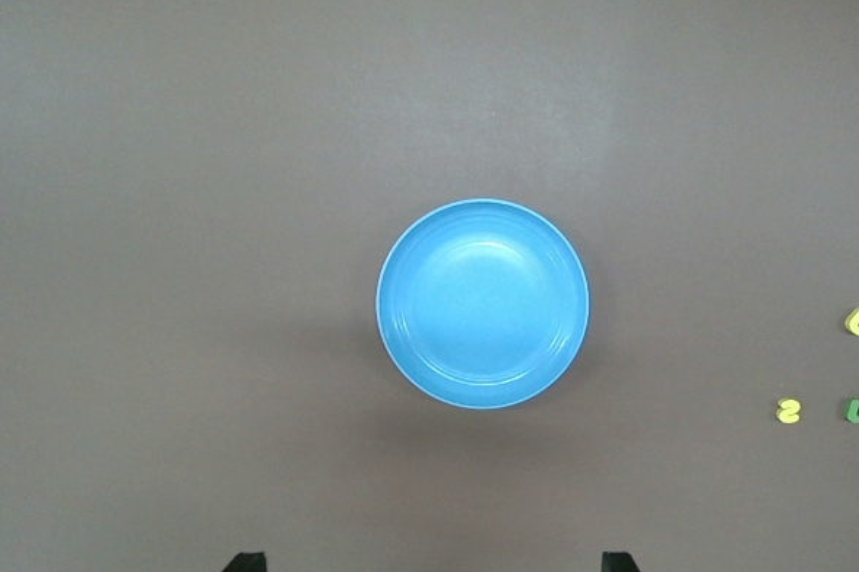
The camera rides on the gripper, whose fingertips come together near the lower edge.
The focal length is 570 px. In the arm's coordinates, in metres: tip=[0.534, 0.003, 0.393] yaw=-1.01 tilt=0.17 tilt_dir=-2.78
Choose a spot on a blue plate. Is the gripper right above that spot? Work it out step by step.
Blue plate: at (482, 292)
Spot straight below the gripper: (474, 312)
Error right in the picture ~ 0.008 m
Error up in the picture ~ 0.019 m
Picture right, in the arm's axes = (cos(yaw), sin(yaw)) = (cos(-1.01), sin(-1.01)) = (0.532, -0.847)
Picture up, in the arm's axes = (-sin(yaw), cos(yaw)) = (0.847, 0.532)
Move = error right * picture right + error up * picture up = 0.008 * (0.532, -0.847) + 0.019 * (0.847, 0.532) = (0.020, 0.003) m
Target = tip + move = (0.534, 0.003) + (0.020, 0.003) = (0.554, 0.006) m
Length of the move = sqrt(0.020**2 + 0.003**2) = 0.02022 m
Lined up (within 0.02 m)? 0.02022 >= 0.02, so no
